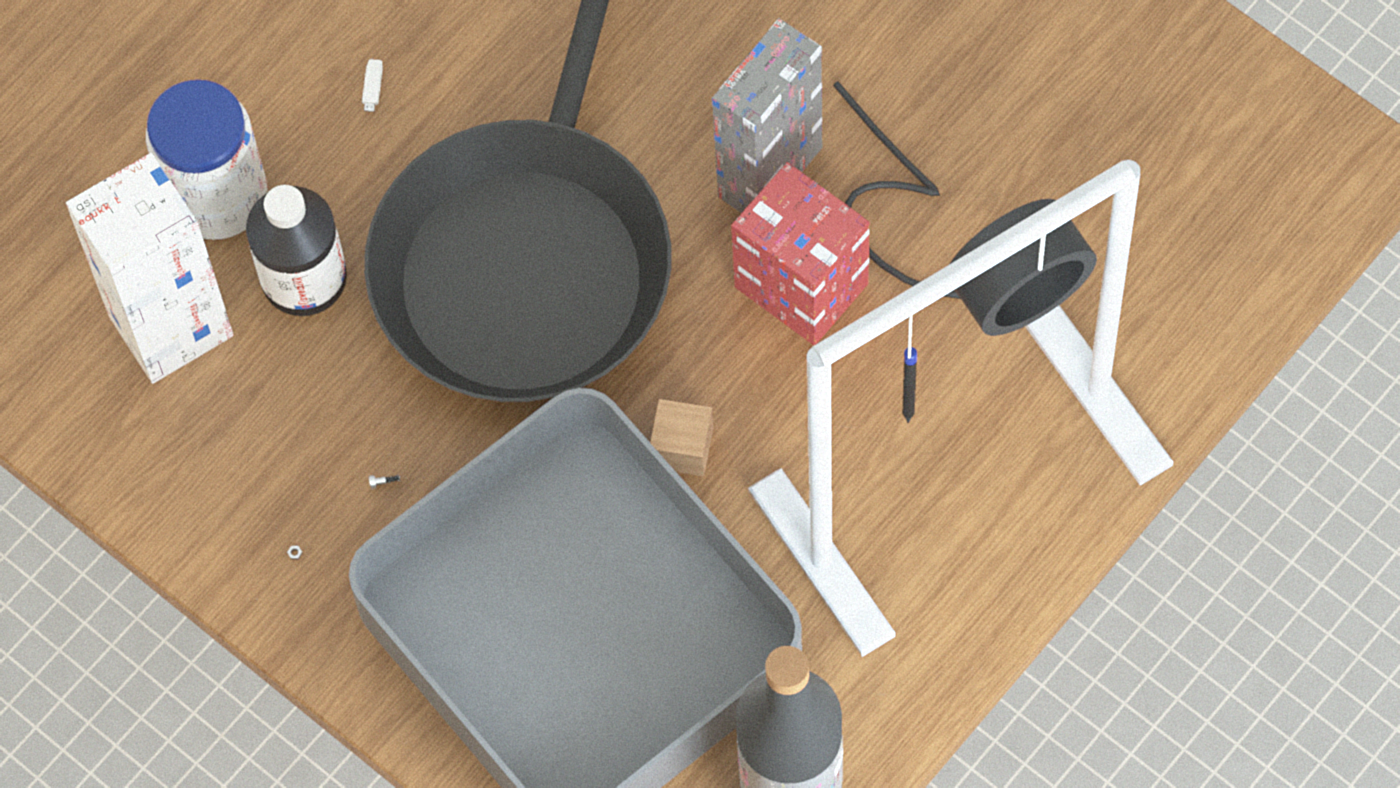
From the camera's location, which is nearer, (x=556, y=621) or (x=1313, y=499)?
(x=556, y=621)

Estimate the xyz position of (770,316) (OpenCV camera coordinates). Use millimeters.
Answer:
(55, -61, 3588)

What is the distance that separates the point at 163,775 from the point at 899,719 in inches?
45.01

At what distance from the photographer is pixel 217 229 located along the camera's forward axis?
3.60 metres

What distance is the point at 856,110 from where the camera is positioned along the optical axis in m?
3.65

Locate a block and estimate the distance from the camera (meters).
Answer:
[683, 435], 3.508 meters

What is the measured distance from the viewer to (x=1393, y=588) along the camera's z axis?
14.497 feet

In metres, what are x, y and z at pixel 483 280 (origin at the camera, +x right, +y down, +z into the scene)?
(-0.170, -0.089, 3.602)

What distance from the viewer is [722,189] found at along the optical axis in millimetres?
3606

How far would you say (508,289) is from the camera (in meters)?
3.60

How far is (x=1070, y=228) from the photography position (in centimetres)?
326.2

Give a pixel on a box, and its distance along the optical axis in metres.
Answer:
(800, 253), 3.474 metres

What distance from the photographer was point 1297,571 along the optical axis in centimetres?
442.8

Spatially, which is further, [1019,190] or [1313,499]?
[1313,499]

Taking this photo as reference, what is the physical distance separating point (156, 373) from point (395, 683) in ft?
1.04

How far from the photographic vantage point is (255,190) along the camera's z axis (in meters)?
3.59

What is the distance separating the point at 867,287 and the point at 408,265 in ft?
1.19

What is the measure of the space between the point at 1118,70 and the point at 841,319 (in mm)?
309
